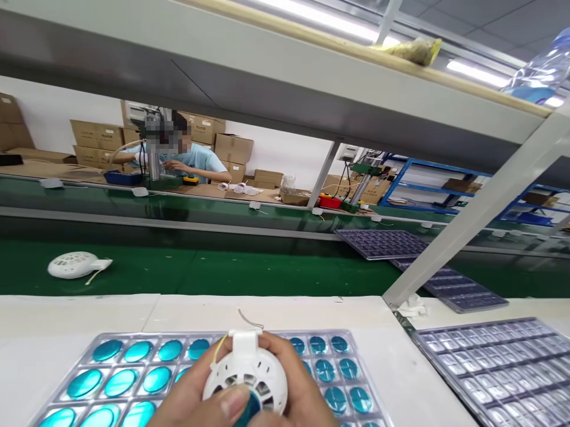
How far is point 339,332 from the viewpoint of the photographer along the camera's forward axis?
1.090 feet

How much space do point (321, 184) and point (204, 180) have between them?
870 millimetres

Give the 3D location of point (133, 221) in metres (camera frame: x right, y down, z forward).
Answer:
(-0.514, 0.036, 0.626)

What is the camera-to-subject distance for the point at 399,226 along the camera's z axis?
1.108 m

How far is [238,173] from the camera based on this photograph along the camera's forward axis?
241.8 cm

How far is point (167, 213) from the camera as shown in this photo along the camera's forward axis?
108.8 centimetres

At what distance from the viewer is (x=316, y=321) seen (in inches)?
13.42

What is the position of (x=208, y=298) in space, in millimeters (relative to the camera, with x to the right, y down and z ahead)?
(-137, 202, 332)

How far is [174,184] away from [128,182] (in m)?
0.194

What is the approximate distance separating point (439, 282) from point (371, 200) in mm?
2820

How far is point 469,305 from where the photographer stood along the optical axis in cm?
48.3

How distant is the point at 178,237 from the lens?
112.5cm

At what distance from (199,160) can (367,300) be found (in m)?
1.340

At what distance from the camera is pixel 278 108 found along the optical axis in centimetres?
64.4

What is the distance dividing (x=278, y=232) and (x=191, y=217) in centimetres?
102.2

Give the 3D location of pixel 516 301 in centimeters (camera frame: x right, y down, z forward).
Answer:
(65.6, 33.2, 53.6)

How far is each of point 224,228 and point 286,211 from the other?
423 mm

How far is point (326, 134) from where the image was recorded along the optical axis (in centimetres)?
77.9
